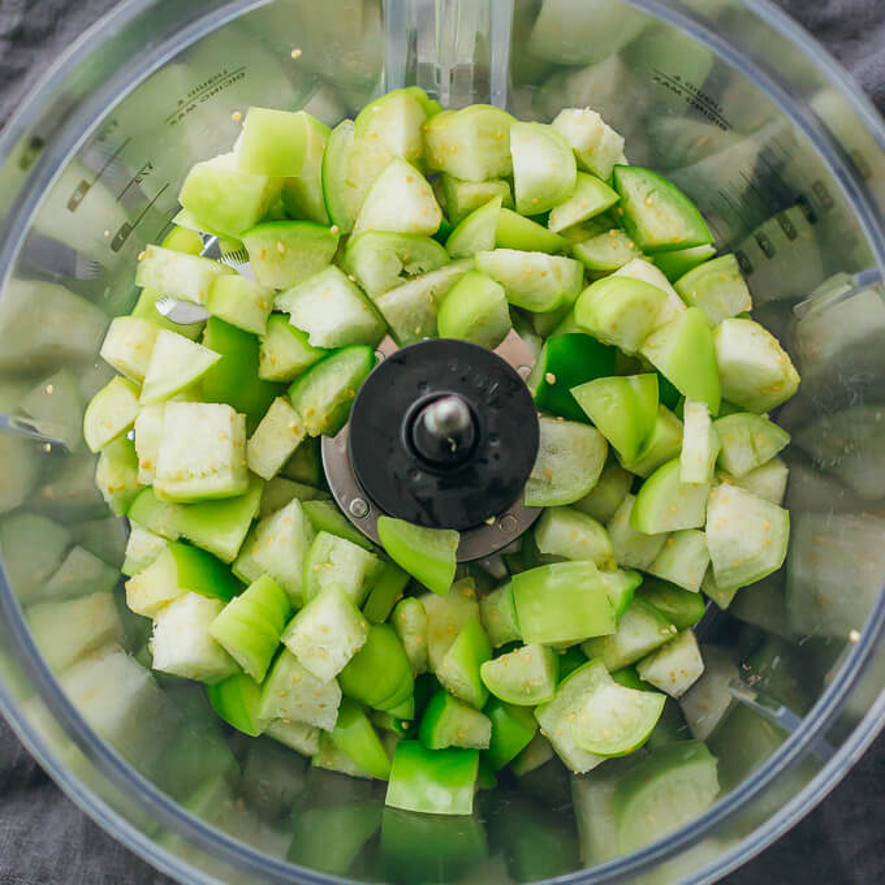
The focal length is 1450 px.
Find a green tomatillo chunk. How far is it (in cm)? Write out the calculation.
Location: (562, 604)
Edges: (514, 599), (613, 609)
Size in pixels = √((613 − 514)² + (609 − 599)²) = 100 px
Actual size ≈ 2.7 cm
Distance from the camera = focal length × actual size / size in pixels = 1450 × 2.7 / 100 = 39.2 cm
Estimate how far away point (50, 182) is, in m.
0.398
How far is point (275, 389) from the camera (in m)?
0.415
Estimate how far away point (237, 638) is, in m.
0.381
